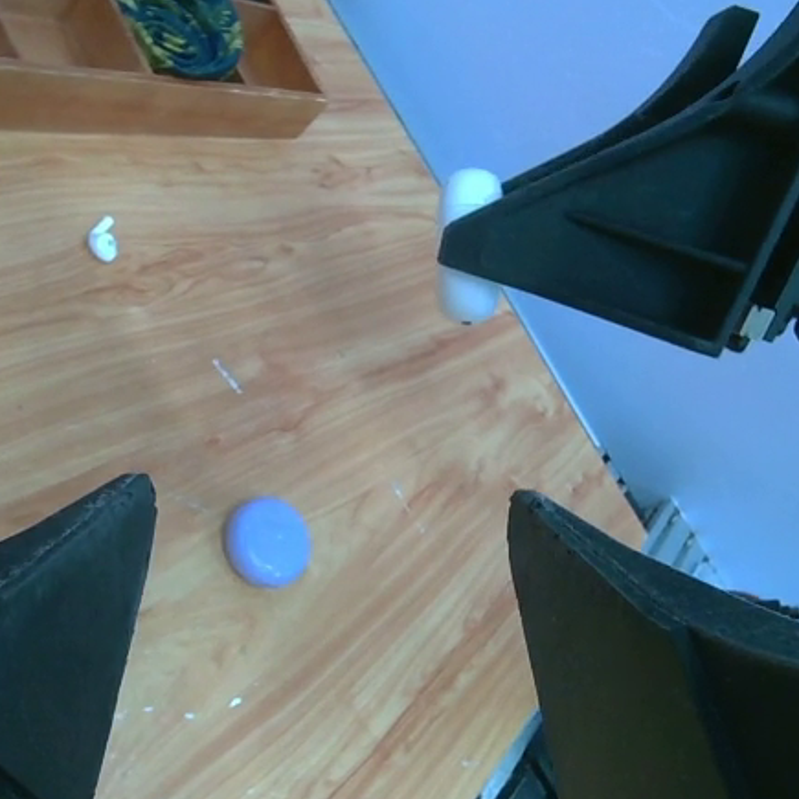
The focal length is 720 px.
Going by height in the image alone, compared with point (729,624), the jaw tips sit higher.
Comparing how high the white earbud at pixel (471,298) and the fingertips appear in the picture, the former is higher.
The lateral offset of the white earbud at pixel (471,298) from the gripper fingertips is 4.2 cm right.
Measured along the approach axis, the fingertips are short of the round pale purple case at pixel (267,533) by 11.4 cm.
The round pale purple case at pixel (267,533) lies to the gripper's left.
